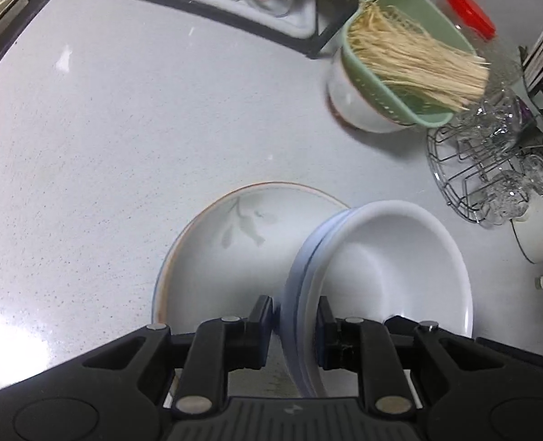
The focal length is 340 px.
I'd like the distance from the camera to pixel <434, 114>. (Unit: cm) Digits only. 29.6
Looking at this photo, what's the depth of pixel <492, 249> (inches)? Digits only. 17.4
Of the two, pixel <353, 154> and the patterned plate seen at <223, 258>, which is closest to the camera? patterned plate seen at <223, 258>
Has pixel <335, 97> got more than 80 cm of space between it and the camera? no
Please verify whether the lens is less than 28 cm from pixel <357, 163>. no
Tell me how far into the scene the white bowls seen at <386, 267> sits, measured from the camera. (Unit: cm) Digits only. 19.5
